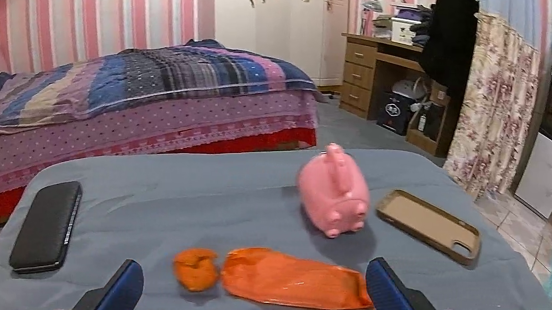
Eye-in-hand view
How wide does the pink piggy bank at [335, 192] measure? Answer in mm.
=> Approximately 77 mm.
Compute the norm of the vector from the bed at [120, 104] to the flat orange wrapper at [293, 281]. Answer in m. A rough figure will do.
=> I'd say 0.95 m.
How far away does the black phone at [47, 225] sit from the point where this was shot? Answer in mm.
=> That's 264 mm.
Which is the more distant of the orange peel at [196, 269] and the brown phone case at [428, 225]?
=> the brown phone case
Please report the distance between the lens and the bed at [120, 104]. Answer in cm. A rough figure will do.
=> It's 92 cm away.
